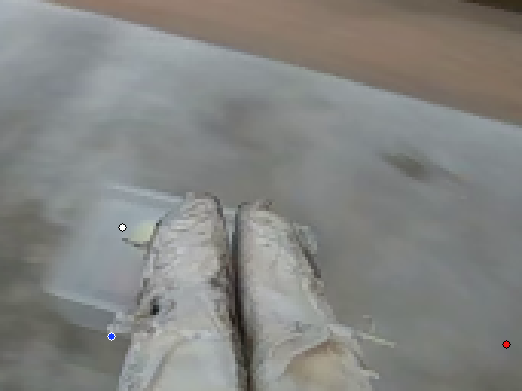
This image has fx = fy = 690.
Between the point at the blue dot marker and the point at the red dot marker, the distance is 47 centimetres.
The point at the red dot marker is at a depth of 84 centimetres.
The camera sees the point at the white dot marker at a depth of 86 centimetres.
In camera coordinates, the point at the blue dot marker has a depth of 82 centimetres.
